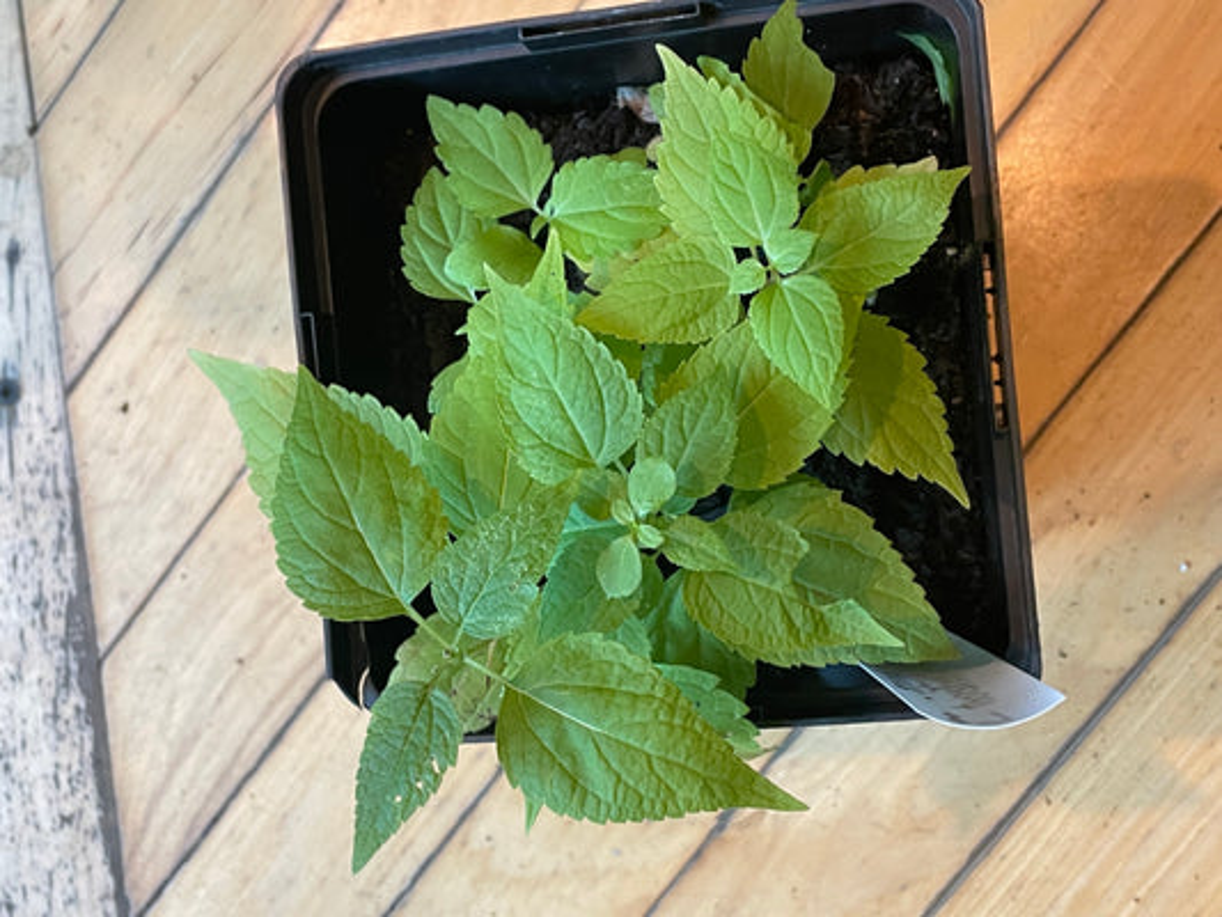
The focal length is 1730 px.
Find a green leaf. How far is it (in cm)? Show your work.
Position in the image: (617, 739)
Edges: (505, 695), (801, 808)
Size in pixels = sqrt((801 - 505)^2 + (808 - 695)^2) = 317 px
Real size ≈ 4.5 cm
Depth = focal length * real size / size in pixels = 1730 * 4.5 / 317 = 24.6 cm
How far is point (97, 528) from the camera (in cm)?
39.7
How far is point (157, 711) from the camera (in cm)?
39.5
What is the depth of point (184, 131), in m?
0.394
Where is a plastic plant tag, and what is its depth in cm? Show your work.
Position in the image: (968, 688)
Edges: (863, 668), (1062, 700)
Size in pixels = sqrt((1062 - 863)^2 + (700 - 668)^2) = 202 px
Real size ≈ 3.2 cm
Depth = focal length * real size / size in pixels = 1730 * 3.2 / 202 = 27.4 cm
